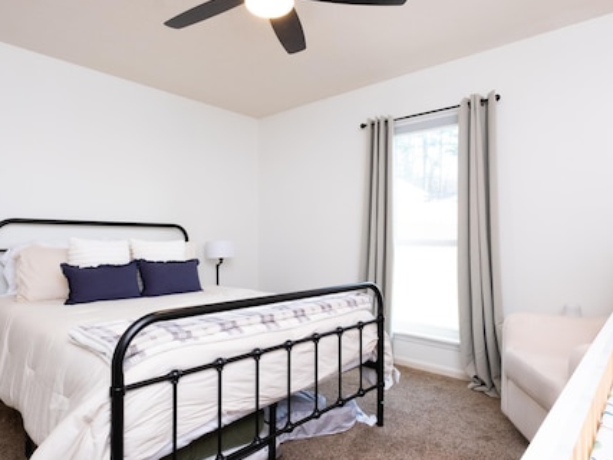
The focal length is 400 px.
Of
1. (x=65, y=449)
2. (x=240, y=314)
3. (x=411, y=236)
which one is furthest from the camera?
(x=411, y=236)

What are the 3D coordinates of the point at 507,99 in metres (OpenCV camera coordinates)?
(1.42, -0.93, 3.00)

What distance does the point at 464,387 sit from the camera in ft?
9.74

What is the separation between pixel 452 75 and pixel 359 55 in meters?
0.76

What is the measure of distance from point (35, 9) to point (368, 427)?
10.3ft

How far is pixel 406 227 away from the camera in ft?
11.5

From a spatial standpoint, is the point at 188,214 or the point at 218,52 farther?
the point at 188,214

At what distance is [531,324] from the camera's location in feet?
7.79

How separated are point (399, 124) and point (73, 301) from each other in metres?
2.82

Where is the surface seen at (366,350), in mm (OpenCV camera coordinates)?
(336, 688, 2331)

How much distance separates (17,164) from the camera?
2744 millimetres

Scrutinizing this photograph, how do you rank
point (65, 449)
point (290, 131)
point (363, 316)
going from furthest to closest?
point (290, 131) > point (363, 316) > point (65, 449)

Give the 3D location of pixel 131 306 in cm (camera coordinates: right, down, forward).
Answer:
(-104, 46, 230)

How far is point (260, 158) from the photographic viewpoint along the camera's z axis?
4572mm

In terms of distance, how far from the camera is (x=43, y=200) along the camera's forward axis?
2.87 m

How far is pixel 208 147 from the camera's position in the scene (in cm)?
407

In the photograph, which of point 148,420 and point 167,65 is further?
point 167,65

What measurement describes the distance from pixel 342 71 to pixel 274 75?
561mm

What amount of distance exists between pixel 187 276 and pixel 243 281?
1.46 meters

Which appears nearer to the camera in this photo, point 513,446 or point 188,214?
point 513,446

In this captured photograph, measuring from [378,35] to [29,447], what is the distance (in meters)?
3.15

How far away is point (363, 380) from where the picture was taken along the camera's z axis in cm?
291

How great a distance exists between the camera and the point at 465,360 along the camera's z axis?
3033 mm
